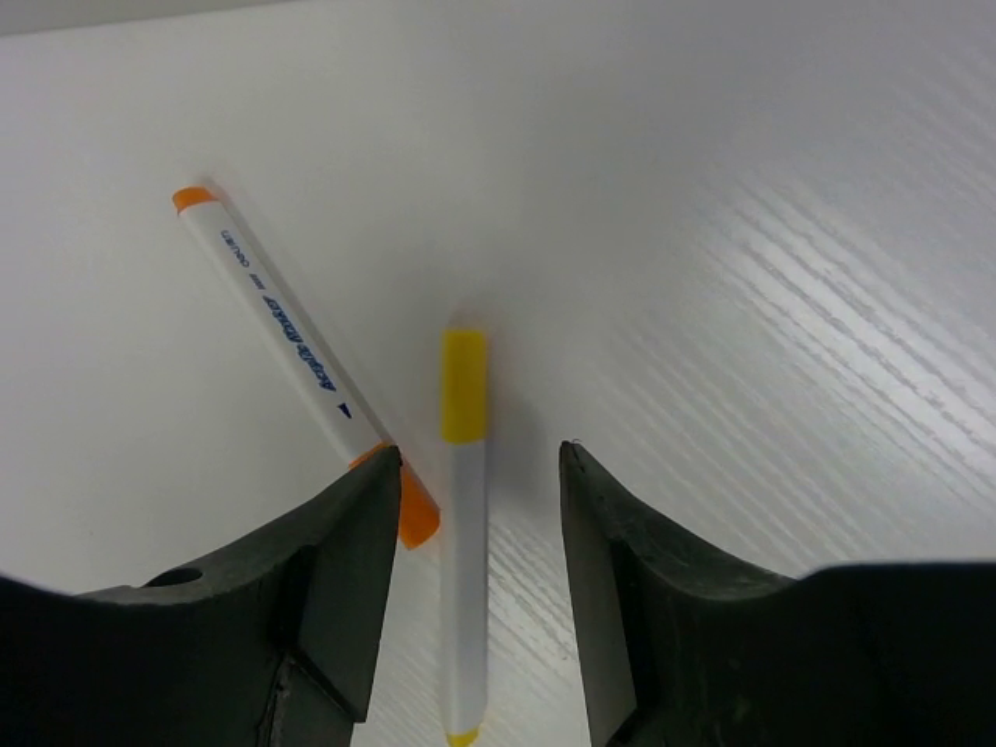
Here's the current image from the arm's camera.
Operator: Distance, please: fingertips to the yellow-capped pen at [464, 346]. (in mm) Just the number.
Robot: 35
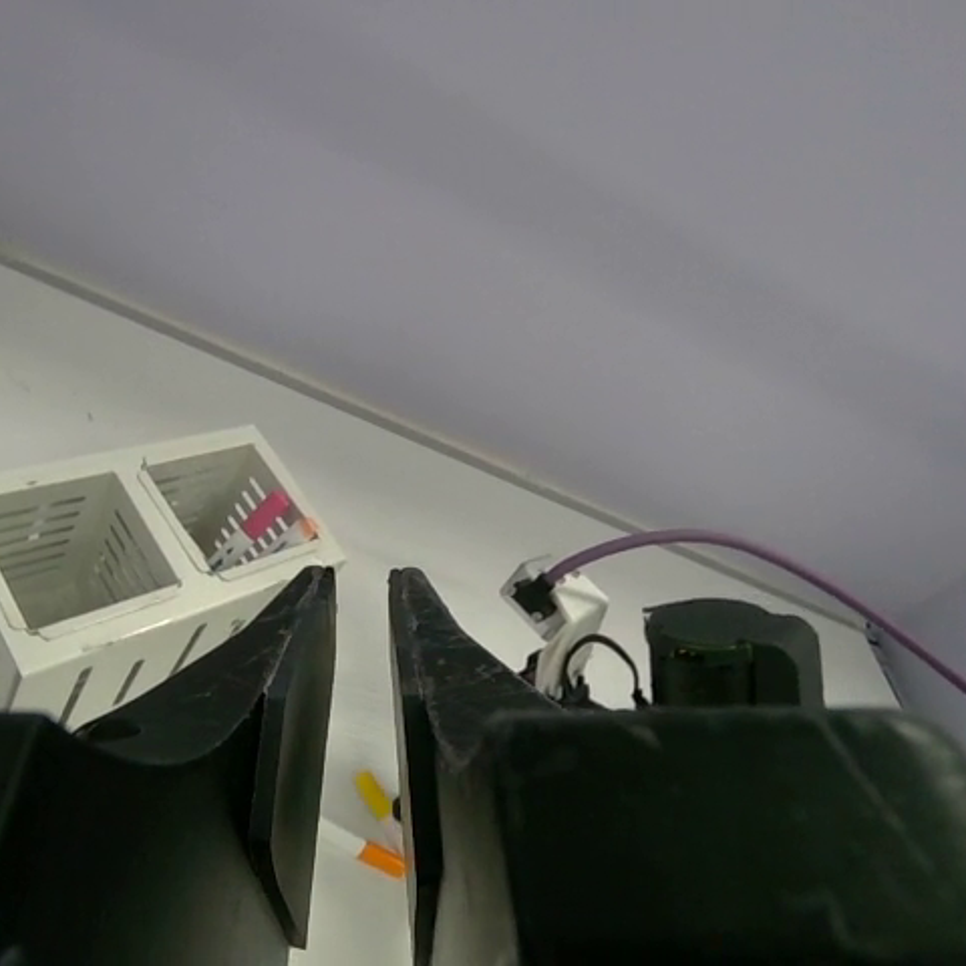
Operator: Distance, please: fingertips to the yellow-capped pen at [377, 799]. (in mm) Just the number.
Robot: 394
